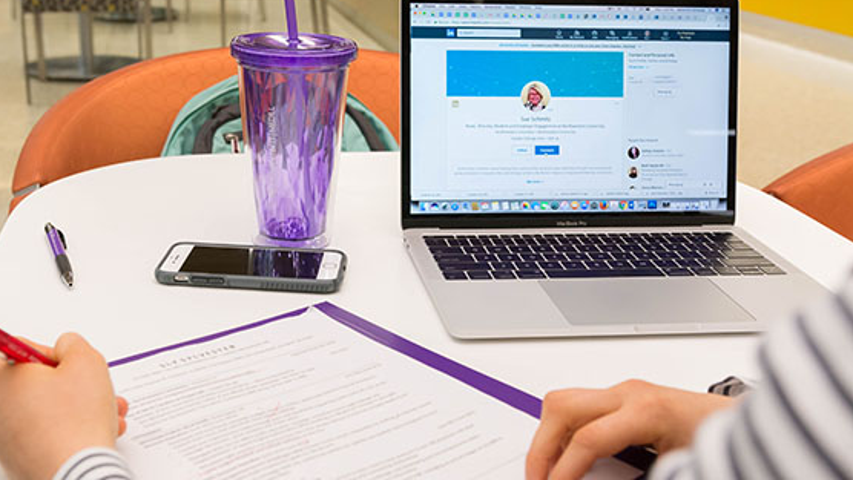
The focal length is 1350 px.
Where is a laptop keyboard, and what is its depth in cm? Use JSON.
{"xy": [596, 256], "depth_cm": 99.7}
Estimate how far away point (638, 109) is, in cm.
104.9
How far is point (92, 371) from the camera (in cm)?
75.3
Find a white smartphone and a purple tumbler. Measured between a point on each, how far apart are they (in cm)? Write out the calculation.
White smartphone: at (252, 267), depth ≈ 95.3 cm
Purple tumbler: at (292, 129), depth ≈ 99.5 cm
Offset in the image plane ≈ 10.4 cm
Depth offset = 99.5 − 95.3 = 4.2 cm
Total distance = √(offset in the image plane² + depth offset²) = √(10.4² + 4.2²) = 11.2 cm
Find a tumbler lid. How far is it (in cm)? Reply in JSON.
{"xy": [293, 54], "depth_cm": 96.4}
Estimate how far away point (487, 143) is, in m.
1.038
